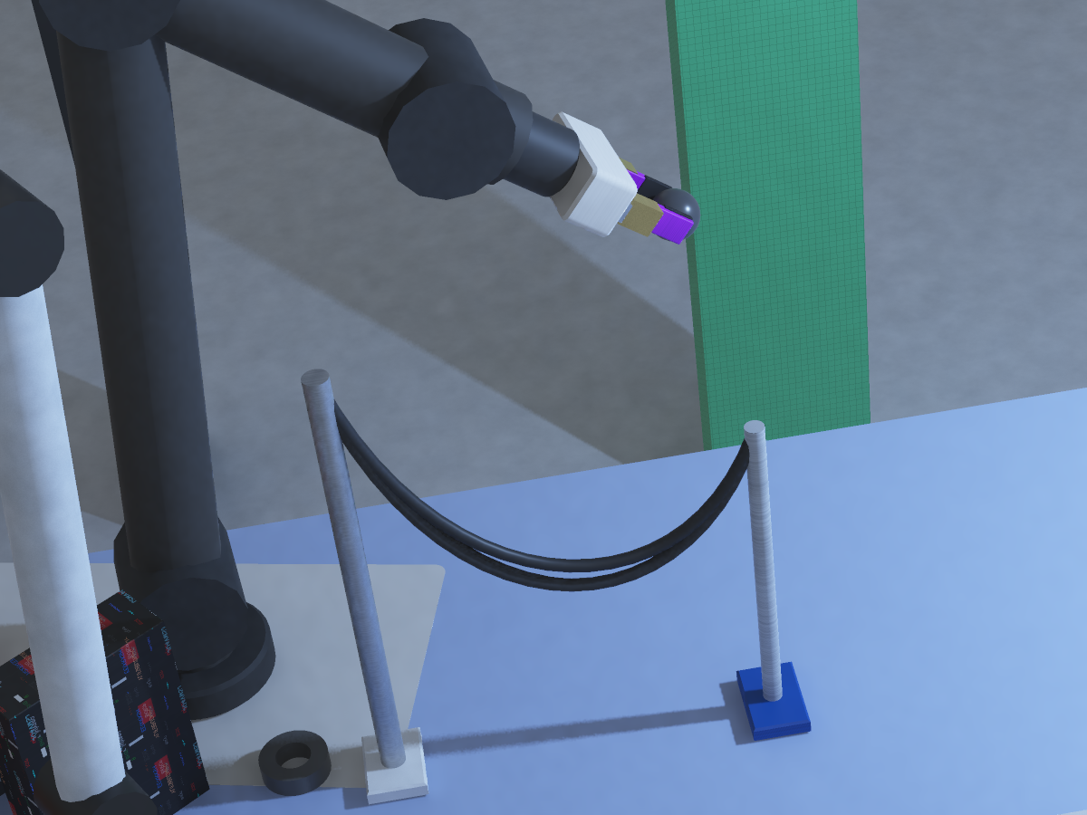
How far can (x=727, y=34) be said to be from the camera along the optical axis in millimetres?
3138

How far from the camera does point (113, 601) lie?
204.4cm

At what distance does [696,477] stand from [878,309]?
1655mm

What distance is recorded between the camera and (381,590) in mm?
2329

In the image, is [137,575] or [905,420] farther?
[905,420]

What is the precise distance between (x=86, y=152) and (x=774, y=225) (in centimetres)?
157.7

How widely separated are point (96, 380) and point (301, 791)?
2070mm

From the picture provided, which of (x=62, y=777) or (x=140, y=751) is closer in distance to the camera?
(x=62, y=777)

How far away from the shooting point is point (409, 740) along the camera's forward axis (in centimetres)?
214.2

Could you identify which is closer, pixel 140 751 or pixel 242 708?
pixel 140 751

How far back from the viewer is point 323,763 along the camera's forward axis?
6.972 feet

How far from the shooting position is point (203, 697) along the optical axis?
7.196 feet

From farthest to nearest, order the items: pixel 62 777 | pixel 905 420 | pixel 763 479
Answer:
pixel 905 420 → pixel 763 479 → pixel 62 777

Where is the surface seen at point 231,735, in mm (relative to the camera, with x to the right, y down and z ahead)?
(-284, 298, 2192)

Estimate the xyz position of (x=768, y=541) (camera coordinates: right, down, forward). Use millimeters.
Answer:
(189, 112, 2021)

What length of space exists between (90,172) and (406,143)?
251 mm

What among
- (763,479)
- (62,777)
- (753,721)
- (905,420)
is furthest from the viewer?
(905,420)

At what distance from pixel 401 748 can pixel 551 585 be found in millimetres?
217

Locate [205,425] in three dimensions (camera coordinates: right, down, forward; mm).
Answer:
(-293, 15, 2088)

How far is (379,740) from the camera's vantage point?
209.9 centimetres

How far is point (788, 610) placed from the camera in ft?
7.365

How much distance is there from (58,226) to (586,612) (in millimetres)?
839

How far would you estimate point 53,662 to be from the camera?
176.8cm
